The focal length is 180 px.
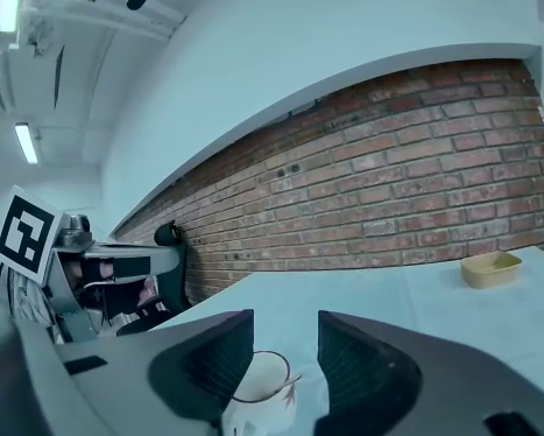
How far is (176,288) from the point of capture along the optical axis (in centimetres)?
106.8

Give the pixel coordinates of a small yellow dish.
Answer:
[490,268]

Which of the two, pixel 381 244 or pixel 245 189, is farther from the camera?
pixel 245 189

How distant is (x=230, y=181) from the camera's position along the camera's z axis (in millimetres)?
924

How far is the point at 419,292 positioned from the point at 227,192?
3.026 ft

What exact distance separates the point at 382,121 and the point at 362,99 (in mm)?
113

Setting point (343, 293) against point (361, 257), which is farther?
point (361, 257)

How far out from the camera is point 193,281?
1.28 meters

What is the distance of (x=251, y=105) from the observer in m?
0.64

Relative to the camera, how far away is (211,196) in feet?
3.37

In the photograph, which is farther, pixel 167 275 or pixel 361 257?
pixel 167 275

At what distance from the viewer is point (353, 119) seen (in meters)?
0.55

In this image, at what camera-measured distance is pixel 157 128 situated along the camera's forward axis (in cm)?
111.8

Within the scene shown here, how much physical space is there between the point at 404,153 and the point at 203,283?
138.1 centimetres

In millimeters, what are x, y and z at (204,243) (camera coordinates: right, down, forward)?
(-447, 163, 1123)

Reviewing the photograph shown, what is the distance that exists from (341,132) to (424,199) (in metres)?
0.38

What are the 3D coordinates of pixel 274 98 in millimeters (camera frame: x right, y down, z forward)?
(3, -436, 575)

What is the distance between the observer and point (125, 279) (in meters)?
0.14

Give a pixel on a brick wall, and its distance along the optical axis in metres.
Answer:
(416, 181), 0.464 metres

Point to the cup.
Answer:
[258, 393]
